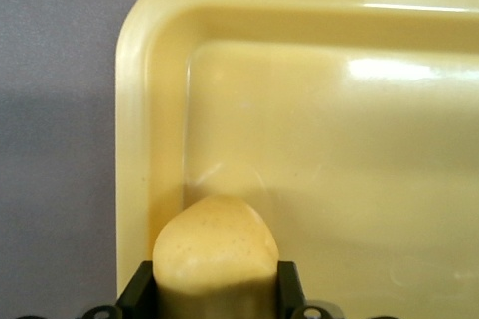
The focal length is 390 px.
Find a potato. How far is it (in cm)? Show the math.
Pixel: (216, 244)
Endpoints: (157, 288), (274, 288)
Size in pixels = 274 - 157 = 117 px
Real size ≈ 4.2 cm
Distance from the camera = focal length * real size / size in pixels = 390 * 4.2 / 117 = 14.0 cm
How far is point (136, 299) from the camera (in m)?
0.128
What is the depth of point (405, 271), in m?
0.193
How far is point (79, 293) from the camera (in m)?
0.202
